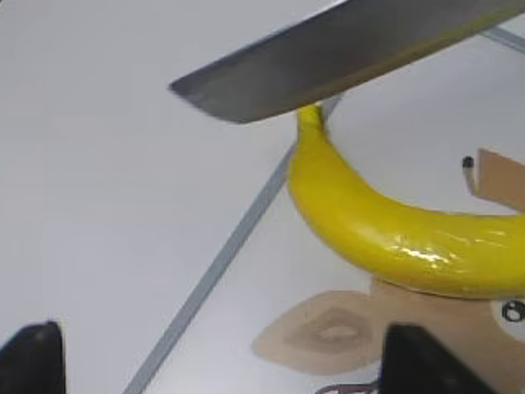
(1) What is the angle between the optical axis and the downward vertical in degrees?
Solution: 21
